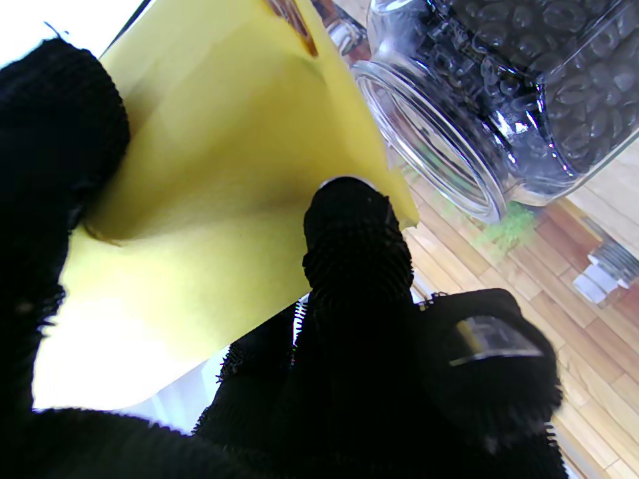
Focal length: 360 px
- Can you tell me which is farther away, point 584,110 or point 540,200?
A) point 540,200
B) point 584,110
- A) point 540,200
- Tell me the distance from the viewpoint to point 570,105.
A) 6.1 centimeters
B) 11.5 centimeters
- B) 11.5 centimeters
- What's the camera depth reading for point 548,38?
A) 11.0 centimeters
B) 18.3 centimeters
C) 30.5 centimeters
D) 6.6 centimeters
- A) 11.0 centimeters
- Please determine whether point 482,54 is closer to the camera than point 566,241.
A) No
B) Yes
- B) Yes
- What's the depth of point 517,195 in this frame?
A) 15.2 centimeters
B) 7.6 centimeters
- A) 15.2 centimeters
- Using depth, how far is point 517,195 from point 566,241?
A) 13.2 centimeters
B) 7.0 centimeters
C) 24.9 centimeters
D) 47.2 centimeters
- D) 47.2 centimeters
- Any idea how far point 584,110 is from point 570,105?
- 0.7 centimeters
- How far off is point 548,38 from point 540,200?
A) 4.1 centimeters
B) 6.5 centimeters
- B) 6.5 centimeters
